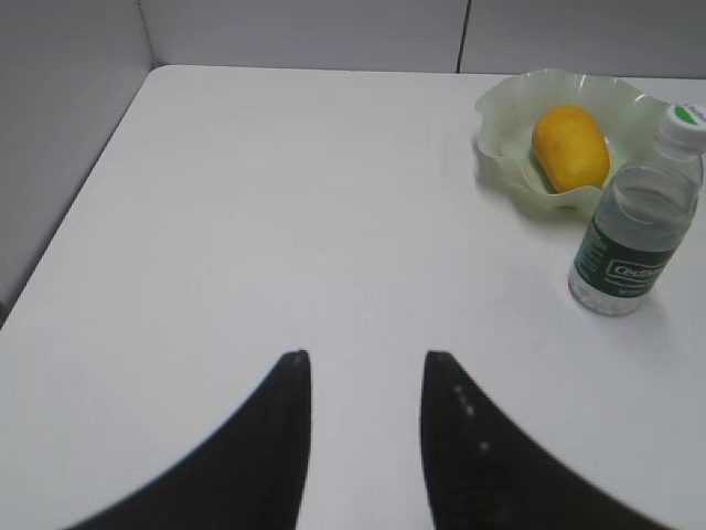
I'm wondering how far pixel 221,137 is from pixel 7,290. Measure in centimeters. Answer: 26.1 cm
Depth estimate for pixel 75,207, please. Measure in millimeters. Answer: 520 mm
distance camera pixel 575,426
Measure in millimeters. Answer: 376 mm
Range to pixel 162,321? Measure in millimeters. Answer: 431 mm
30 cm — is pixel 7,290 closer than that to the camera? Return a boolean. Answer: False
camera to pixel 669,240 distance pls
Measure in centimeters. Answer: 38.0 cm
